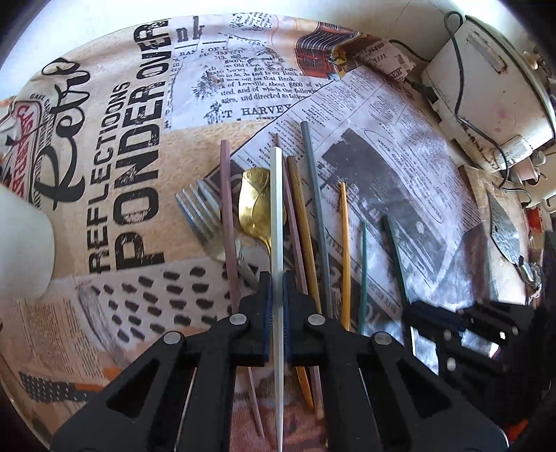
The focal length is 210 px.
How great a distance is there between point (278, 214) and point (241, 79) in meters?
0.161

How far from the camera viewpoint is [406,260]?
0.168 meters

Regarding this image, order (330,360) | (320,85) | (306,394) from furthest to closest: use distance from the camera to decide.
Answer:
(320,85)
(306,394)
(330,360)

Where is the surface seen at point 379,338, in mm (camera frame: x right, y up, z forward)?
(37, -42, 64)

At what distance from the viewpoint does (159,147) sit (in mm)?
149

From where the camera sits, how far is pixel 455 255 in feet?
0.612

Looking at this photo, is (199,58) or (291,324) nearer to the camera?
(291,324)

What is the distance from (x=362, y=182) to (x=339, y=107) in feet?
0.302

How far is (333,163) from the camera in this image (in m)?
0.175

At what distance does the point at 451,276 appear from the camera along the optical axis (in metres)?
0.178

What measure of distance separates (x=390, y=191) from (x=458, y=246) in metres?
0.128

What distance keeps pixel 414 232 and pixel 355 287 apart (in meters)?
0.088

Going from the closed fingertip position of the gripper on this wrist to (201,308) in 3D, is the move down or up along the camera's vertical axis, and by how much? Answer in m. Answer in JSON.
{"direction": "down", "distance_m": 0.021}

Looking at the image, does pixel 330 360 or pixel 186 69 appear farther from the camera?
pixel 186 69

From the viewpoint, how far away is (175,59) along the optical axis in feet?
0.590

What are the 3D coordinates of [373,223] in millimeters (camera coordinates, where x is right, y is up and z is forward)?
(81, 0, 169)

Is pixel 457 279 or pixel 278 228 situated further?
pixel 457 279

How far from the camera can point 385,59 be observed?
21.9 cm

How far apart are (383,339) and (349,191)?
13.0cm

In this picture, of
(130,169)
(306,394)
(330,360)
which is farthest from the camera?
(130,169)

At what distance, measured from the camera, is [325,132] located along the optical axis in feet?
0.600

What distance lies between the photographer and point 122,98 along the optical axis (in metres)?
0.154

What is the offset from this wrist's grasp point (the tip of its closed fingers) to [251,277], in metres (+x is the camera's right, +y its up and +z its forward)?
(-0.017, 0.000, 0.007)

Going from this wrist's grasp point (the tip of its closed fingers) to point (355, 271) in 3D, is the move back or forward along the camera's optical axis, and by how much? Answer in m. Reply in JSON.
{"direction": "forward", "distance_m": 0.024}

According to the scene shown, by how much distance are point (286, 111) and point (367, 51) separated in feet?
0.693

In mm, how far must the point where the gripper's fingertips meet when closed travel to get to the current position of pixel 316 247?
40

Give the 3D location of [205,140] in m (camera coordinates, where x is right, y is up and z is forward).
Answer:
(-0.059, 0.068, 0.158)
